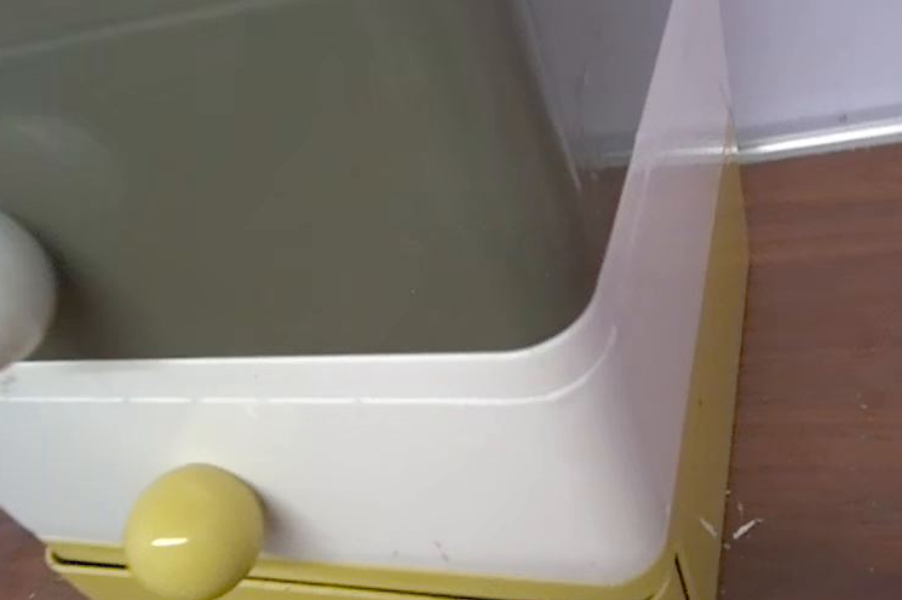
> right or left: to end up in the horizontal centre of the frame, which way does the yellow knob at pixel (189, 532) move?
Right
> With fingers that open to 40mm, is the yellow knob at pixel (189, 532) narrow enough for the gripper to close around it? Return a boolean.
True
